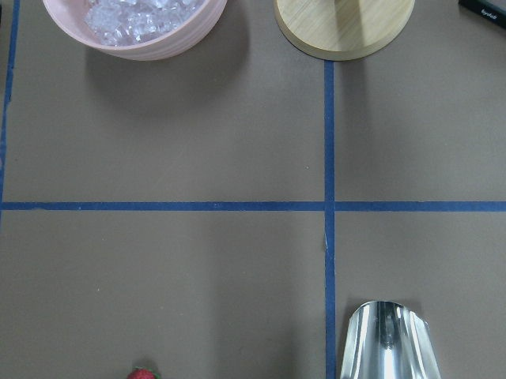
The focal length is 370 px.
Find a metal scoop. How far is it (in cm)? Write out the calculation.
Position in the image: (389, 347)
Opposite edges: (346, 339), (429, 339)
Apparent size = 429 − 346 = 83 px
Real size ≈ 7.6 cm
Distance = focal length × real size ÷ apparent size = 370 × 7.6 ÷ 83 = 33.9 cm
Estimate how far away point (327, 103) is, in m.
0.392
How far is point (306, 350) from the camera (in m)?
0.372
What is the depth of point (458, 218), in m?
0.359
